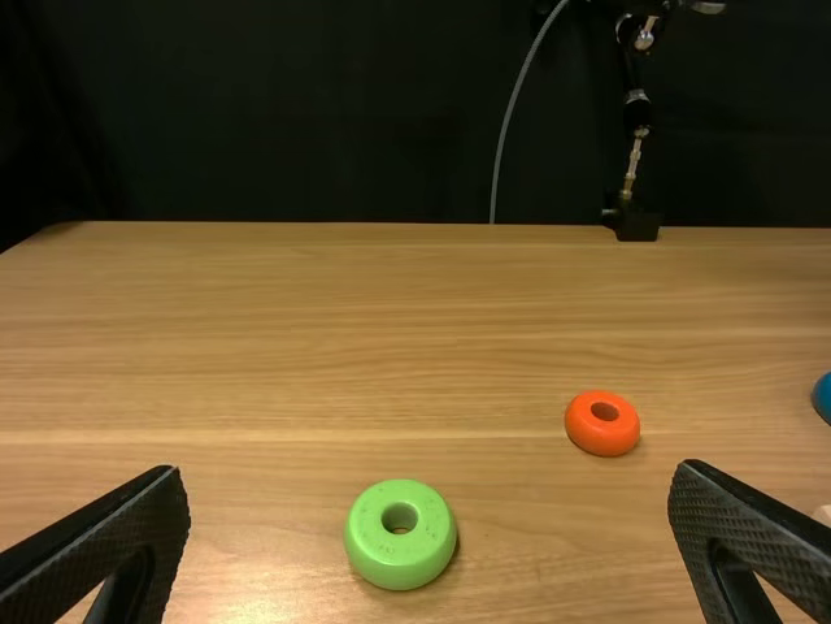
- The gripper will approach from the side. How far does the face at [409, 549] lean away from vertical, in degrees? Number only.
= 86
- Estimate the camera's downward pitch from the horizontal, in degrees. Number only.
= 31
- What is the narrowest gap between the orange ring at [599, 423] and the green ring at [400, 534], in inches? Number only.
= 3.8
